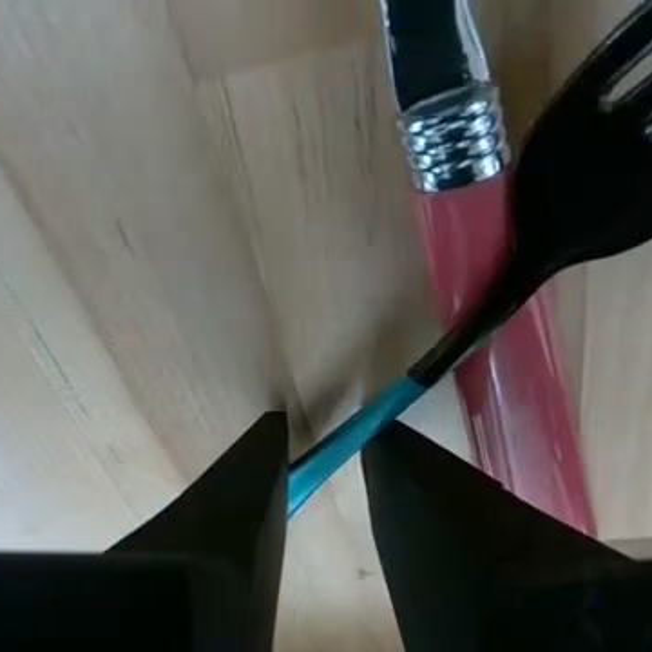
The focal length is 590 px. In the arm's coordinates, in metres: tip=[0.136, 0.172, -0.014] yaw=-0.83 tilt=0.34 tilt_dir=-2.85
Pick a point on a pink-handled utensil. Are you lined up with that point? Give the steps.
Pink-handled utensil: pixel (502, 345)
Where the gripper would land: (324, 433)
Gap right in the picture ≈ 0.026 m
Gap up in the picture ≈ 0.026 m
Picture right, in the arm's axes = (cos(yaw), sin(yaw)) = (cos(-0.83), sin(-0.83)) = (0.675, -0.738)
Picture up, in the arm's axes = (-sin(yaw), cos(yaw)) = (0.738, 0.675)
Move = gap right × picture right + gap up × picture up = 0.026 × (0.675, -0.738) + 0.026 × (0.738, 0.675) = (0.037, -0.002) m
Target = tip + move = (0.136, 0.172) + (0.037, -0.002) = (0.173, 0.170) m
Length of the move = √(0.037² + (-0.002)²) = 0.037 m
Lined up (within 0.02 m)? 0.037 ≥ 0.02, so no
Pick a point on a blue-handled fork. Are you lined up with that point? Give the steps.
Blue-handled fork: pixel (627, 147)
Where the gripper would land: (324, 433)
Gap right in the picture ≈ 0.034 m
Gap up in the picture ≈ 0.057 m
Picture right, in the arm's axes = (cos(yaw), sin(yaw)) = (cos(-0.83), sin(-0.83)) = (0.675, -0.738)
Picture up, in the arm's axes = (-sin(yaw), cos(yaw)) = (0.738, 0.675)
Move = gap right × picture right + gap up × picture up = 0.034 × (0.675, -0.738) + 0.057 × (0.738, 0.675) = (0.065, 0.013) m
Target = tip + move = (0.136, 0.172) + (0.065, 0.013) = (0.201, 0.185) m
Length of the move = √(0.065² + 0.013²) = 0.066 m
Lined up (within 0.02 m)? 0.066 ≥ 0.02, so no
